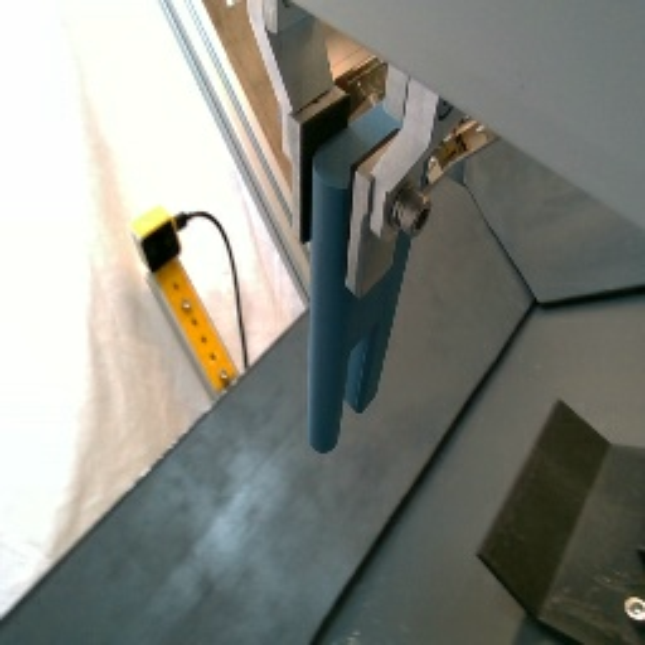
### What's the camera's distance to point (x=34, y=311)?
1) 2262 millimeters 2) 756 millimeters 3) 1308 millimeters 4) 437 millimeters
4)

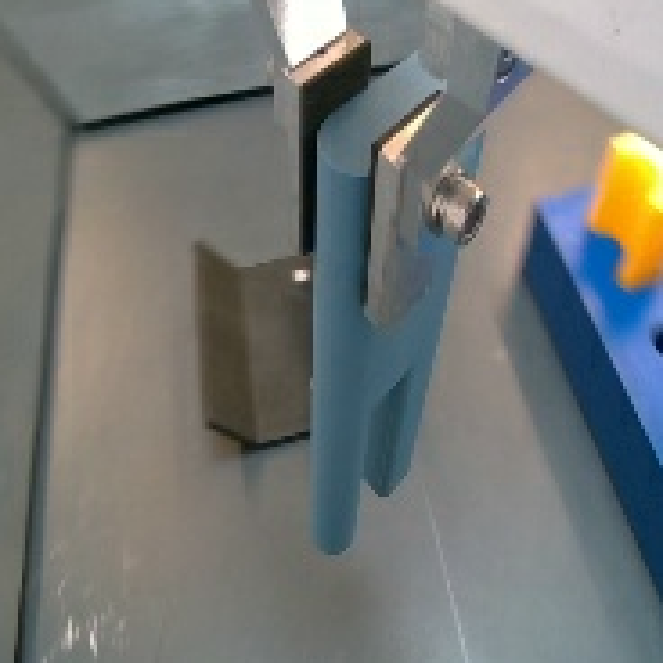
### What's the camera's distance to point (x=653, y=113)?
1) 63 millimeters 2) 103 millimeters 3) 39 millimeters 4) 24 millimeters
1)

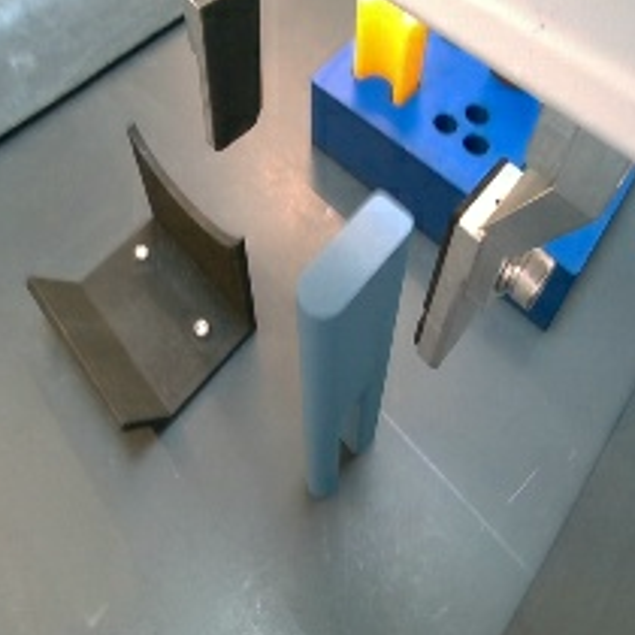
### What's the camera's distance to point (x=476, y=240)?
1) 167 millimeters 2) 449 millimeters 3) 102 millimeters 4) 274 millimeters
3)

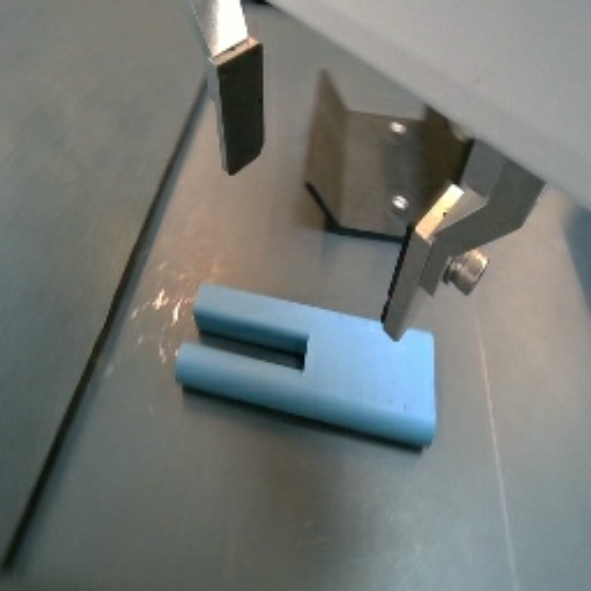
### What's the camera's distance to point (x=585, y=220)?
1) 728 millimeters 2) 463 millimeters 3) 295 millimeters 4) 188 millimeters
3)

